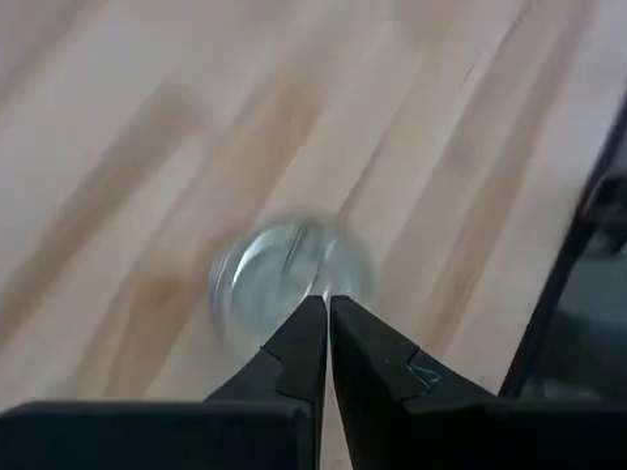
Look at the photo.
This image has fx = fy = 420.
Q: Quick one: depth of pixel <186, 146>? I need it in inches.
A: roughly 9.4 in
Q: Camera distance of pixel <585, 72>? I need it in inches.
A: roughly 15.4 in
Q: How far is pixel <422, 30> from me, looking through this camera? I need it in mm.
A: roughly 316 mm
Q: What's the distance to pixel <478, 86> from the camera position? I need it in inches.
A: roughly 13.2 in
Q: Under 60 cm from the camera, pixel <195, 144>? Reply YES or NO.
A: YES
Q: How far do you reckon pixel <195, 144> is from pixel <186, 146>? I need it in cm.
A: roughly 0.6 cm
